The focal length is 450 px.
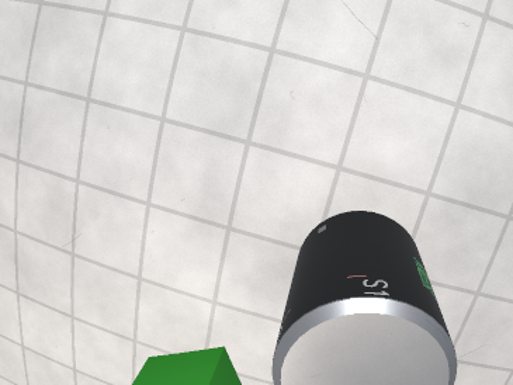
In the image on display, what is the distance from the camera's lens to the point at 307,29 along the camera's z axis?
233 mm

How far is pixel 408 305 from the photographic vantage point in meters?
0.15

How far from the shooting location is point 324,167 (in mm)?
252

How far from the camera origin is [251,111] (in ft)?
0.82

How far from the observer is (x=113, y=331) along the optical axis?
314mm

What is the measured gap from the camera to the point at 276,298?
0.28 metres

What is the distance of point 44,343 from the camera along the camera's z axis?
33.4cm

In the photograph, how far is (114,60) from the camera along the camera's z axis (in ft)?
0.85
